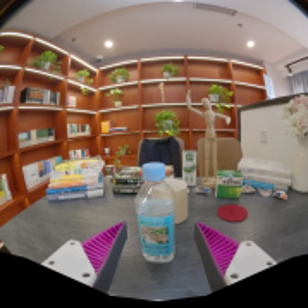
Operator: Report the point-to-point distance between the spot at pixel column 255, row 72 and the spot at pixel column 169, row 160. Measure in centimetres.
Robot: 272
Operator: Checking: how far is the spot at pixel column 72, row 136 from my camera right now (centimetres)?
Robot: 211
Operator: Would you say the spot at pixel column 81, row 109 lies more than 380 cm from where the camera is?
Robot: no
Operator: Tell me the distance from the viewpoint to the spot at pixel column 255, row 72. Measure in centimetres.
Robot: 211
